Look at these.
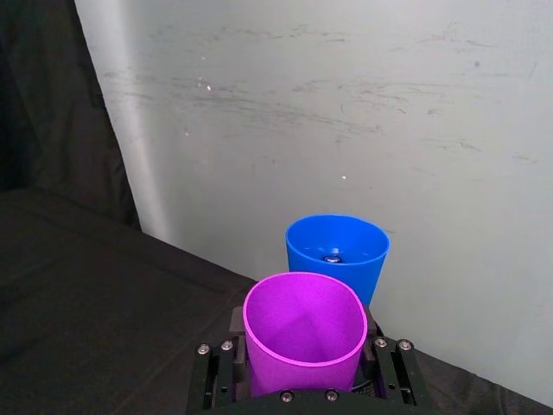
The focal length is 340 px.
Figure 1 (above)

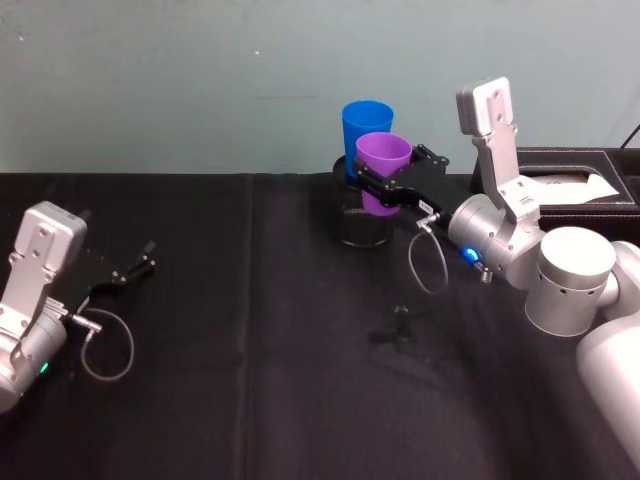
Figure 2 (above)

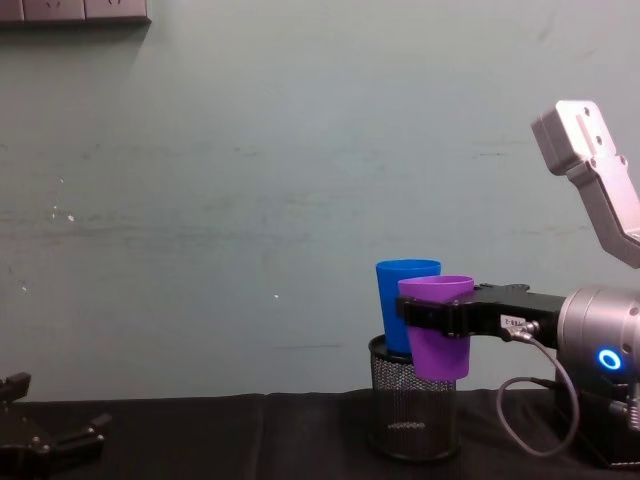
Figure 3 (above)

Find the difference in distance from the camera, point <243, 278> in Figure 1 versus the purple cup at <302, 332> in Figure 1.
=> About 11.2 in
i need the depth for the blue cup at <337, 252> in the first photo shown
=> About 9.4 in
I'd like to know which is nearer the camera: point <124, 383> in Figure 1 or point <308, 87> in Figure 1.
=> Point <124, 383> in Figure 1
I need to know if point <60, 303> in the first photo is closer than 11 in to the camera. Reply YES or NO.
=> NO
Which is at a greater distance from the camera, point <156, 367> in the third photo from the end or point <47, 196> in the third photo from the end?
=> Point <47, 196> in the third photo from the end
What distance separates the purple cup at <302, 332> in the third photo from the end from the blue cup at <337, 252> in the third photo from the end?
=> About 3.5 in
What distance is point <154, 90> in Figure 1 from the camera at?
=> About 32.6 in
